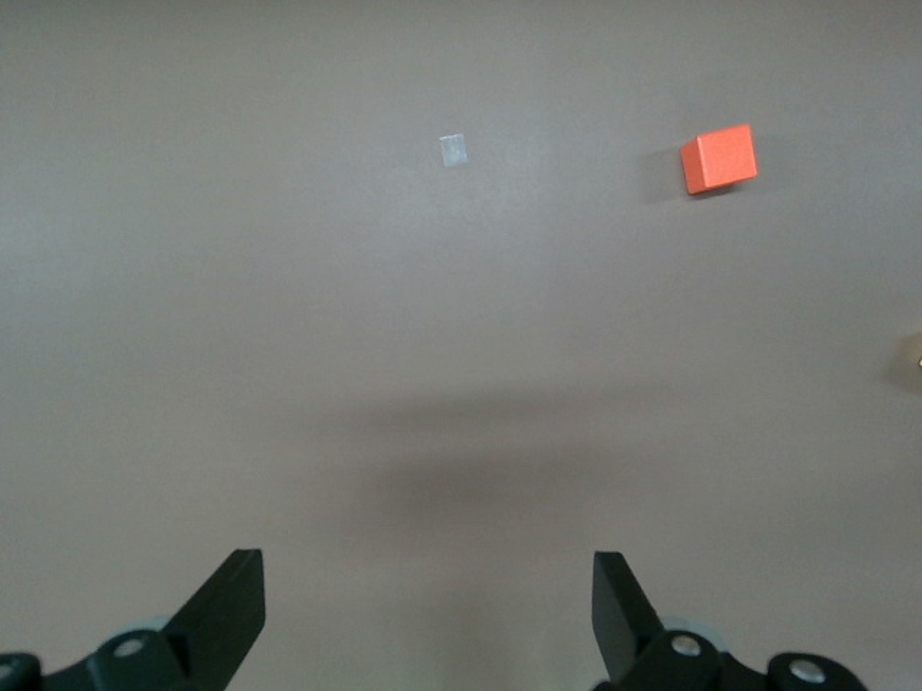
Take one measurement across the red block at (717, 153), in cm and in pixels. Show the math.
Real size: about 5.0 cm
Edge pixels: (712, 131), (726, 184)
Size in the image = sqrt((726 - 712)^2 + (184 - 131)^2) = 55 px
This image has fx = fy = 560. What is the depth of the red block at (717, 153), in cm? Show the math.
Depth = focal length * real size / size in the image = 560 * 5.0 / 55 = 50.9 cm
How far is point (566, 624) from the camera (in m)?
0.645
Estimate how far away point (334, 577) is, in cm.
64.5
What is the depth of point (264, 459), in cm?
62.5
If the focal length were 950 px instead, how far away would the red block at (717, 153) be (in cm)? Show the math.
Depth = focal length * real size / size in the image = 950 * 5.0 / 55 = 86.4 cm
